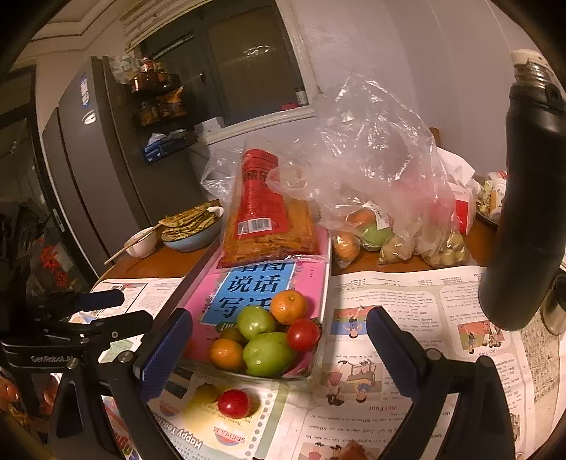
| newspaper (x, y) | (x=406, y=301) |
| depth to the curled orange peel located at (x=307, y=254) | Not in the image |
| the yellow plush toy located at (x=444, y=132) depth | Not in view |
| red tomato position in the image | (x=233, y=403) |
